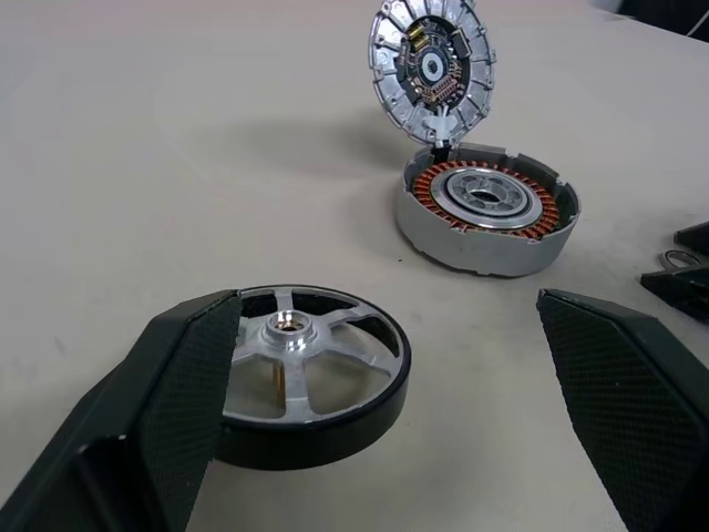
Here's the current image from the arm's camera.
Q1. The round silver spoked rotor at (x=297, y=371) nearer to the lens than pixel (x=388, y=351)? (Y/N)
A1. Y

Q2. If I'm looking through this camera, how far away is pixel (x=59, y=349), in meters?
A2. 0.158 m

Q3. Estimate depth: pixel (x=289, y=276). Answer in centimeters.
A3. 20.2 cm

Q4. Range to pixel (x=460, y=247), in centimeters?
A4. 20.5 cm

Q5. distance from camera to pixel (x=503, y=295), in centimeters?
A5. 20.6 cm

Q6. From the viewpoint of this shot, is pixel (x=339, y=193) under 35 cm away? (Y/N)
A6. Y

